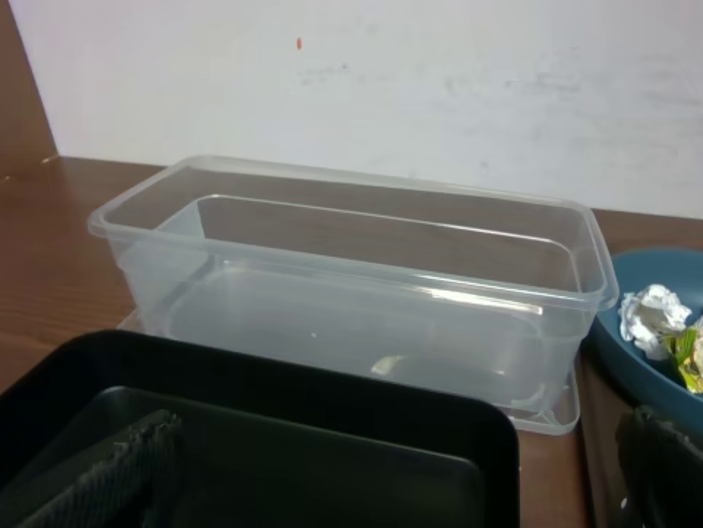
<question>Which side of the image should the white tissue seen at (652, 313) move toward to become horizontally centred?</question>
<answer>left</answer>
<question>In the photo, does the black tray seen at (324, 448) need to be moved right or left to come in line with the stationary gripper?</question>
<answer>right</answer>
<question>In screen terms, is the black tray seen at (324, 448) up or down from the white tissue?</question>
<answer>down</answer>
